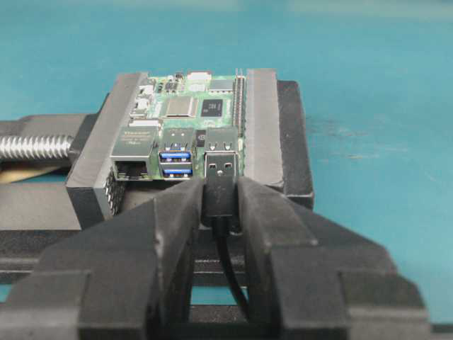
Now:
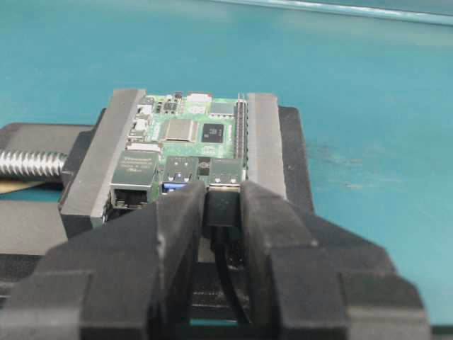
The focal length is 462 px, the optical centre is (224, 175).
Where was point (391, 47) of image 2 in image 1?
[352, 18]
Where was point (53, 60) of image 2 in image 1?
[23, 56]
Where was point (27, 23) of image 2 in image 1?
out of view
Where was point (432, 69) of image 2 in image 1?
[391, 35]
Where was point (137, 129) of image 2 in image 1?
moved
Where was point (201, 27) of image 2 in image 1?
[167, 14]
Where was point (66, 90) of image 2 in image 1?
[37, 83]
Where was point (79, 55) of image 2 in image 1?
[48, 50]
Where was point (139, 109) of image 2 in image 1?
moved
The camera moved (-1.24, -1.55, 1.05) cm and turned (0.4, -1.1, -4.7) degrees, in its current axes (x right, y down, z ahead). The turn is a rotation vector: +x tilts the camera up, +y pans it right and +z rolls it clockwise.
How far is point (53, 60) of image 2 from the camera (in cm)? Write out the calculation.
Same point in image 1: (23, 56)
Lens distortion: small
Corrected for the turn = (23, 56) rotated by (-0.4, 1.1, 4.7) degrees = (44, 45)
Shift in y = 45 − 60 = -15 px
Pixels from centre = 45 − 175 = -130 px
Depth = (focal length × move down − pixels from centre × move ahead) ÷ shift = (462 × (-1.55) − (-130) × 1.05) ÷ (-15) = (-716.1 − (-136.5)) ÷ (-15) = -579.6 ÷ (-15) = 38.6 cm
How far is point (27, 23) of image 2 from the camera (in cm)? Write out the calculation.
Same point in image 1: out of view, so can't triangulate
Depth ≈ 44.2 cm
